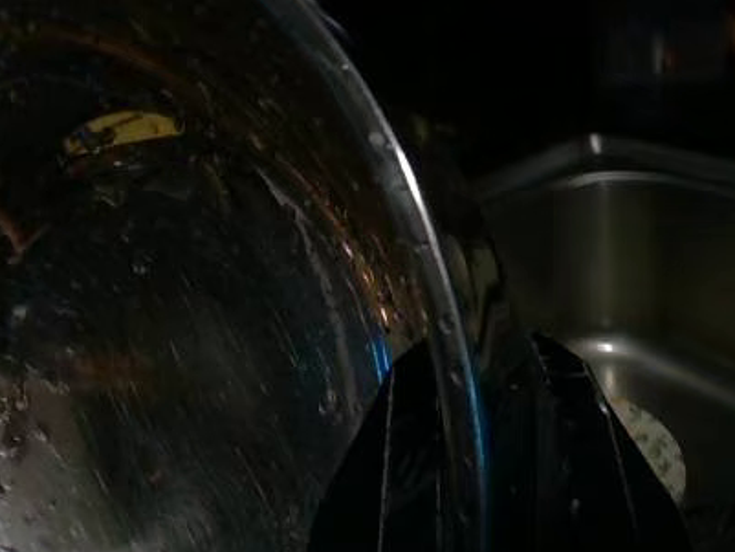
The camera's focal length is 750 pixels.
point [2, 530] or point [398, 142] nearer to camera
Answer: point [398, 142]
How far from the camera would you say point [677, 356] is (cm)?
Answer: 62.8
So how far away from us is point [389, 453] in this picture (cm)?
Answer: 7.5
What's the z-distance of point [252, 439] from the camera (cm)?
Answer: 13.0
Distance from camera to point [175, 96]: does it exceed 6cm? Reply YES or NO.
Answer: YES
How distant is point [398, 142] from point [2, 530] (cm)?
Answer: 12.8
Measure how far point [677, 356] and point [261, 156] are from each other. (in cm)
Answer: 59.0
Point [261, 156] — depth (cm)?
Answer: 12.0
